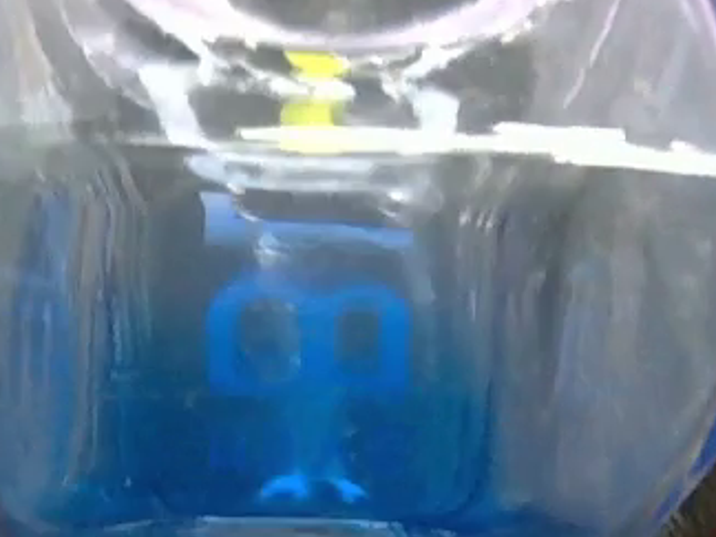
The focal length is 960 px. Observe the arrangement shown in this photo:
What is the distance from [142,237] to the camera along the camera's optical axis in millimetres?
69

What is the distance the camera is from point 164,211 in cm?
6.8

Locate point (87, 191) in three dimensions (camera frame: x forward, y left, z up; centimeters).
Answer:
(6.7, 1.9, 0.5)

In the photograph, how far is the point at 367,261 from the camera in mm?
71

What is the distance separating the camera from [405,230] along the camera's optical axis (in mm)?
71

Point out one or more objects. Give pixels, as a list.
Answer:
- faceted blue bottle (325, 330)

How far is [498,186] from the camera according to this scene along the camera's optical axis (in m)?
0.071

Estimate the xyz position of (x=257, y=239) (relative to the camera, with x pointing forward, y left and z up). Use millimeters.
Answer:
(70, 7, 2)

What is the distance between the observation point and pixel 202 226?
69 millimetres

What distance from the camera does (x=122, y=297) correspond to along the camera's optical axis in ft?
0.230

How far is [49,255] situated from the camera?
0.224 ft
